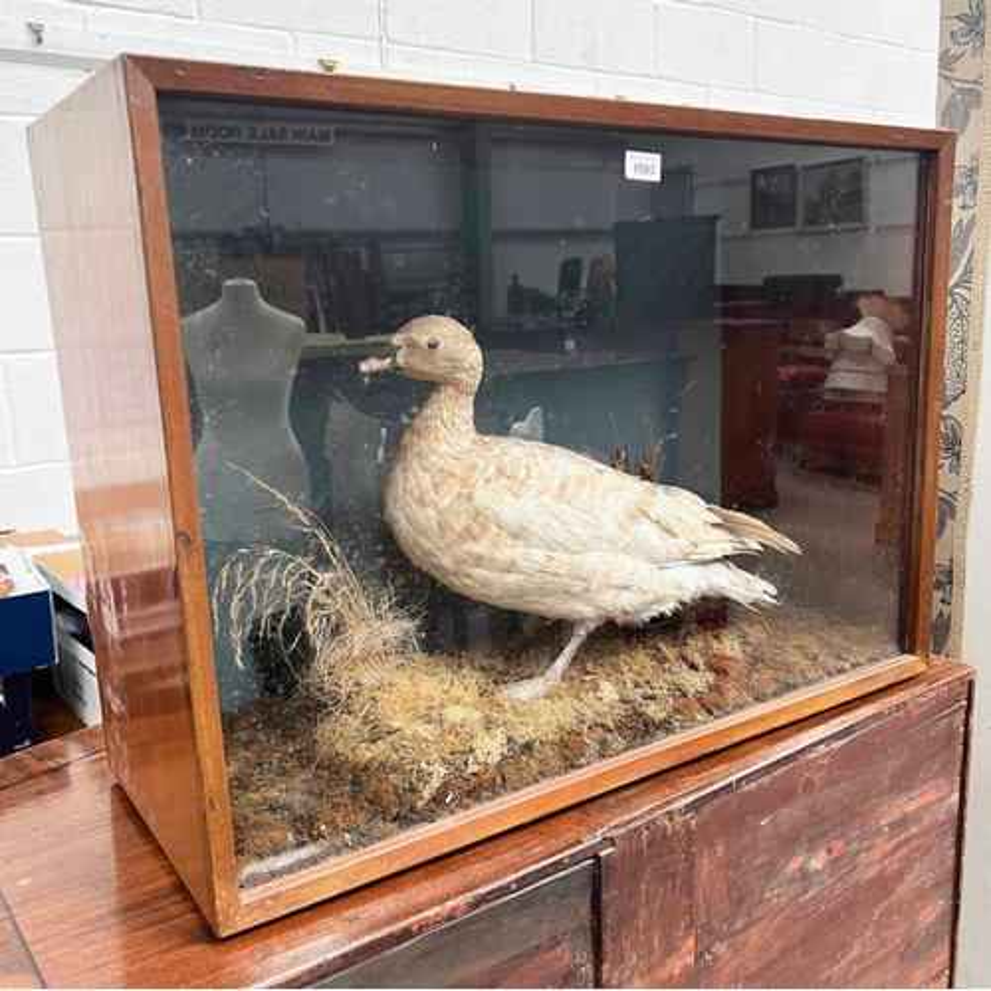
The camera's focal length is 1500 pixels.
How far off is the wooden display case from whoever took this picture?
1. 2.21 meters
2. 1.22 meters
2.
The white cardboard box at pixel (78, 678) or the taxidermy duck: which one is nearer the camera?
1. the white cardboard box
2. the taxidermy duck
2.
how far the wooden display case at pixel (165, 494) from the taxidermy duck at pixel (548, 516)
1. 0.42 meters
2. 0.23 meters
1.
How far away does pixel (944, 680) sit from the point where this was shot?
1. 2.44 meters
2. 3.48 meters
3. 1.71 meters
3.
